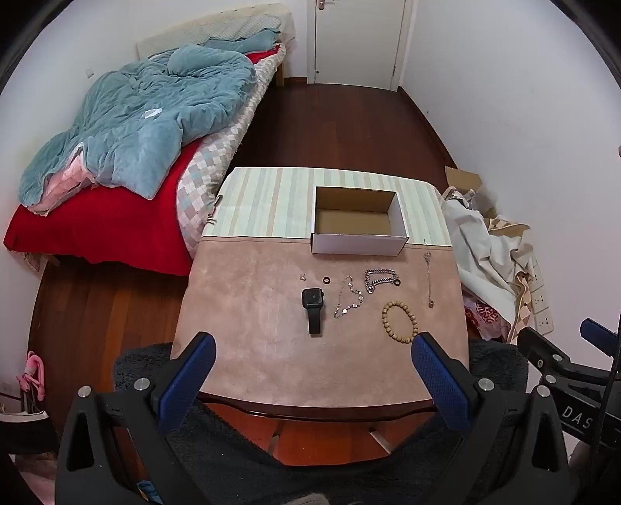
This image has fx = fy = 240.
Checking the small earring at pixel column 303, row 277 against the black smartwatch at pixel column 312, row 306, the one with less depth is the black smartwatch.
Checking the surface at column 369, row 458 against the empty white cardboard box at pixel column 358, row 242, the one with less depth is the empty white cardboard box at pixel column 358, row 242.
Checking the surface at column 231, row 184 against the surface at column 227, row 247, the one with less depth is the surface at column 227, row 247.
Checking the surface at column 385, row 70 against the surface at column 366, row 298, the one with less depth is the surface at column 366, row 298.
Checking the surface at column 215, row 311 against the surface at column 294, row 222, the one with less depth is the surface at column 215, row 311.
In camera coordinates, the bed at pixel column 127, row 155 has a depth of 17.8 inches.
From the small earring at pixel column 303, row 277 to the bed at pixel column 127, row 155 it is 23.0 inches.
